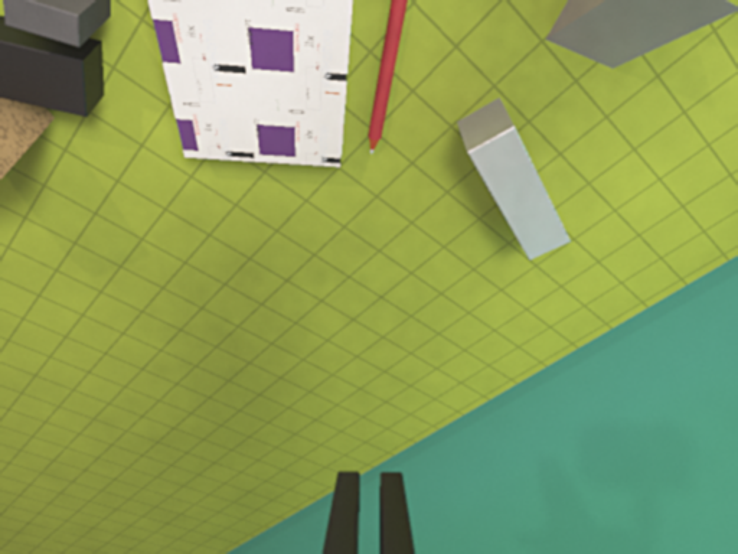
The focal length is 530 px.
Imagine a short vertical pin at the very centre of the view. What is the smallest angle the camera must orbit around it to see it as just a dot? around 42 deg
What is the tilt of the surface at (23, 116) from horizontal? around 90 deg
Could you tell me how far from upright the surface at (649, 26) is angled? around 41 deg
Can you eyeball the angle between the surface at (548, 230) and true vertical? around 90 deg
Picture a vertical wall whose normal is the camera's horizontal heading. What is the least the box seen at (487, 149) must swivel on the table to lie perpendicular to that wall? around 30 deg
